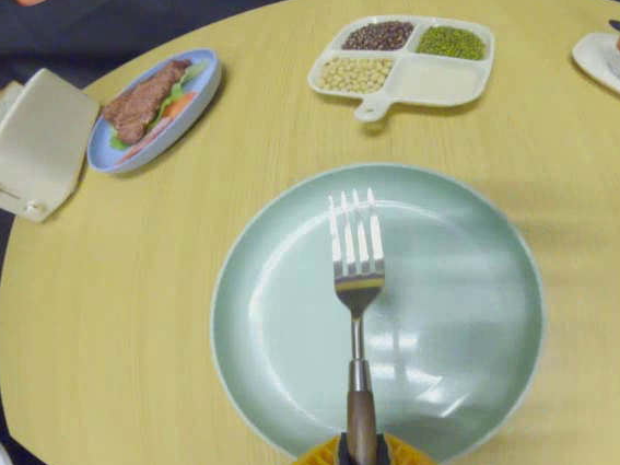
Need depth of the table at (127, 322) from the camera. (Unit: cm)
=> 28.5 centimetres
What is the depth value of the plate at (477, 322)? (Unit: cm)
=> 18.5 centimetres
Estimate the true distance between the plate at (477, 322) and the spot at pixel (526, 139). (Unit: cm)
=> 17.0 centimetres
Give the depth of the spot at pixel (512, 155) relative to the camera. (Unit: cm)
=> 22.8 centimetres
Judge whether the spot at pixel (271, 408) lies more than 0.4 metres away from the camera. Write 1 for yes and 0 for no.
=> 0
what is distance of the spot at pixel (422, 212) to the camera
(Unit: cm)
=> 22.2 centimetres
